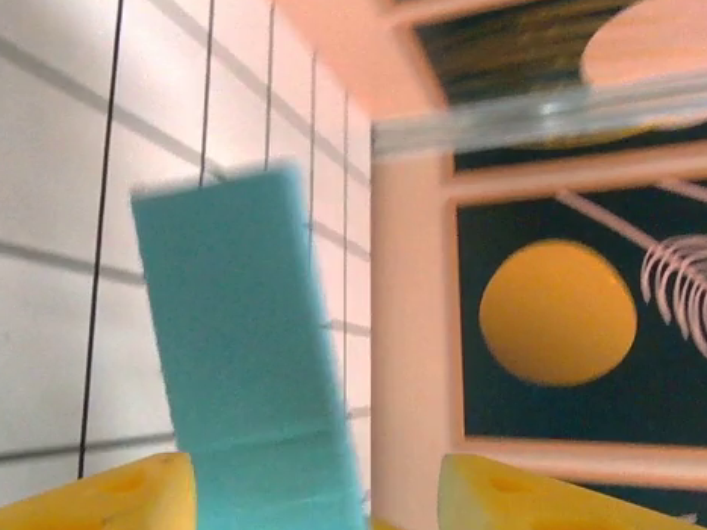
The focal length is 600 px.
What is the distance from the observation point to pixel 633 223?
0.763m

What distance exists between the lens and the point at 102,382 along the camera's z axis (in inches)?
13.24

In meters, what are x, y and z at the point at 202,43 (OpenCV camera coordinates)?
(-0.118, -0.173, 0.457)

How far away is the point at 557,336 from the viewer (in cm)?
76.3

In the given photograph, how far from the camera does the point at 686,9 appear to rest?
0.608 m

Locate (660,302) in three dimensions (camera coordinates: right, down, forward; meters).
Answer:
(0.362, 0.044, 0.737)

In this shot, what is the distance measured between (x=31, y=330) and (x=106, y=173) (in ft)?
0.354

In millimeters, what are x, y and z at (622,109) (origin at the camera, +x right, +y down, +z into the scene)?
(337, -195, 775)

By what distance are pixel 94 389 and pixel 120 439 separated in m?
0.038

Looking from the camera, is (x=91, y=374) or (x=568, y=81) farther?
(x=568, y=81)

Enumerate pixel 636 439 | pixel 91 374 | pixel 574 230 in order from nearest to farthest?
pixel 91 374 < pixel 636 439 < pixel 574 230

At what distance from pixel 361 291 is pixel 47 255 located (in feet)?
1.628

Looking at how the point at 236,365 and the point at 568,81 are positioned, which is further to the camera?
the point at 568,81

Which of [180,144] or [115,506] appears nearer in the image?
[115,506]

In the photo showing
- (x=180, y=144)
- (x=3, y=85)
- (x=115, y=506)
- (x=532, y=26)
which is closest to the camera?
(x=115, y=506)

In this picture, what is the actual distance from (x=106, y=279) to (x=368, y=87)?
494mm

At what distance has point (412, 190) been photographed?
0.857 meters

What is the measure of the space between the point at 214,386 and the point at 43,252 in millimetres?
245

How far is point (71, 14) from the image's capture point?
0.330m

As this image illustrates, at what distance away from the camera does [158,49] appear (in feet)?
1.327

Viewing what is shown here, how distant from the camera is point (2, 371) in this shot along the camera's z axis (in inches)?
10.80

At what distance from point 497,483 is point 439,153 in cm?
80.2

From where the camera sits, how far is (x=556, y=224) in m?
0.790
